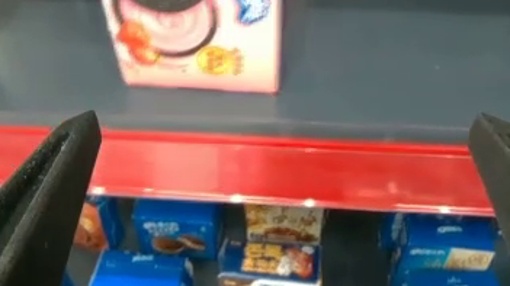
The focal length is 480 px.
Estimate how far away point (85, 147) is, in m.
0.117
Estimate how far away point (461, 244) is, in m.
0.534
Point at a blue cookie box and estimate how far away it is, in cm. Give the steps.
Position in the image: (170, 219)
Edges: (135, 225), (220, 232)
Size in the image = √((220 - 135)² + (232 - 225)²) = 85 px
Real size ≈ 11.5 cm
Depth = focal length × real size / size in the image = 480 × 11.5 / 85 = 64.9 cm
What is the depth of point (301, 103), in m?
0.284
